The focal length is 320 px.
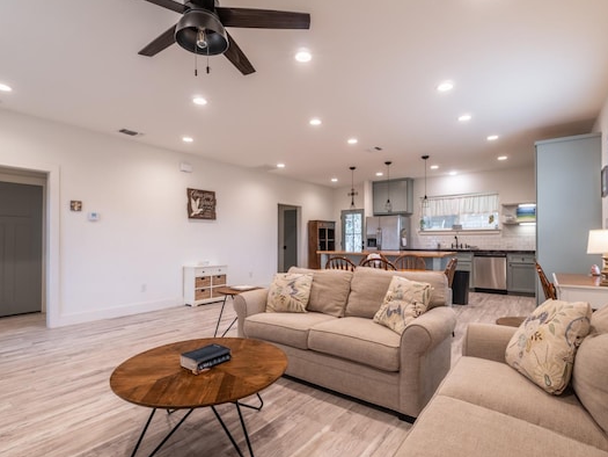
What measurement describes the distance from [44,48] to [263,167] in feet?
14.4

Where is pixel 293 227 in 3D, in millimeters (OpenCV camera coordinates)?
(-272, -10, 9016)

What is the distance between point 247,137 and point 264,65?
2116mm

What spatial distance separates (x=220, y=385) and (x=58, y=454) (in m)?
1.10

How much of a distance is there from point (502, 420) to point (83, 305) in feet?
16.8

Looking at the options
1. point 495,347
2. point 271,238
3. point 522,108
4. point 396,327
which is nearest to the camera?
point 495,347

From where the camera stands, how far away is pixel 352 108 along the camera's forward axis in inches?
149

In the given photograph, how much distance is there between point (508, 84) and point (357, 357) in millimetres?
3030

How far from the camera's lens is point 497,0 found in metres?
2.06

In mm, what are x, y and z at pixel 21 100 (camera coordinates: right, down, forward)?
(-3186, -1444, 3745)

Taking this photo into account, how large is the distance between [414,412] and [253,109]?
3476mm

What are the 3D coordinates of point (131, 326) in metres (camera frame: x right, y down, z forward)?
(-2.30, 1.32, 4.34)

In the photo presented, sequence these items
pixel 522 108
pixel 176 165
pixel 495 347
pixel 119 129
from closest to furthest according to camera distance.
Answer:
pixel 495 347 < pixel 522 108 < pixel 119 129 < pixel 176 165

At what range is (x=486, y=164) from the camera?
21.4ft

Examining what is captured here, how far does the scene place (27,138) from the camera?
419 cm

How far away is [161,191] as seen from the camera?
5.51 m

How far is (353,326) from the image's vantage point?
2419mm

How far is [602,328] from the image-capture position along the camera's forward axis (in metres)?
1.37

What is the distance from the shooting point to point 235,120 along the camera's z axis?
424 centimetres

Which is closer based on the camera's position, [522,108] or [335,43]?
[335,43]

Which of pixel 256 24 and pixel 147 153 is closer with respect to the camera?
pixel 256 24

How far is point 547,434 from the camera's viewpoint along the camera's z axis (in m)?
1.10

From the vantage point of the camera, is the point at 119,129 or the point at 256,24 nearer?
the point at 256,24
